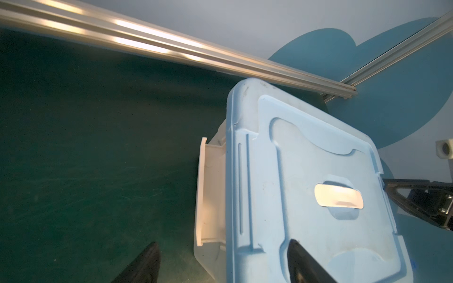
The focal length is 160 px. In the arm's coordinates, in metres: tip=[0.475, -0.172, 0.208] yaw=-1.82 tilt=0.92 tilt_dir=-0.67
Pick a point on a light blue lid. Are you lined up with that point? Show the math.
Light blue lid: at (293, 148)
Spot straight below the gripper: (165, 223)
Error right in the picture ~ 0.103 m
Error up in the picture ~ 0.078 m
Picture right, in the arm's axes = (cos(yaw), sin(yaw)) = (cos(-1.82), sin(-1.82)) = (-0.247, -0.969)
Picture up, in the arm's axes = (-sin(yaw), cos(yaw)) = (0.969, -0.247)
Move = error right * picture right + error up * picture up = 0.103 * (-0.247, -0.969) + 0.078 * (0.969, -0.247) = (0.050, -0.119) m
New position = tip + move = (0.475, -0.172) + (0.050, -0.119) = (0.525, -0.291) m
Length of the move = sqrt(0.050**2 + (-0.119)**2) = 0.129 m
Lined up (within 0.02 m)? 0.129 >= 0.02, so no
